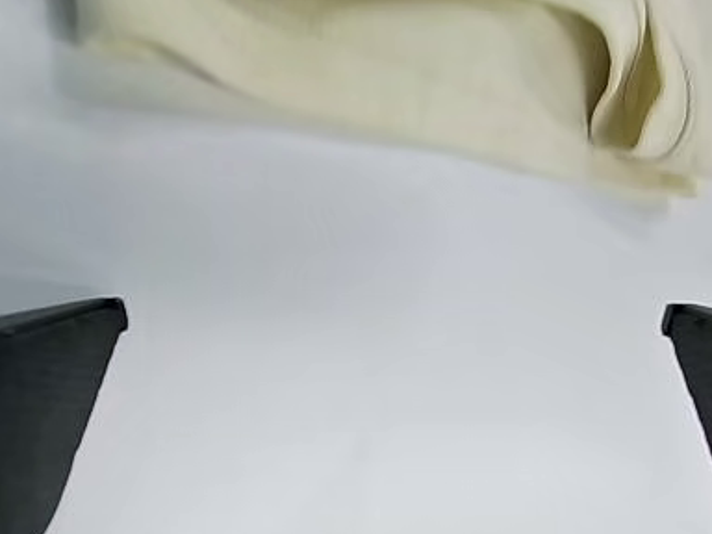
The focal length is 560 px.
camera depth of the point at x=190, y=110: 0.113 m
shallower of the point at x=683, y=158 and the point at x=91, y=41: The point at x=91, y=41
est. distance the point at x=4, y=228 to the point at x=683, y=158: 0.243 m
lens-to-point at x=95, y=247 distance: 0.103 m
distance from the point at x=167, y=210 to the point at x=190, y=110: 0.020 m
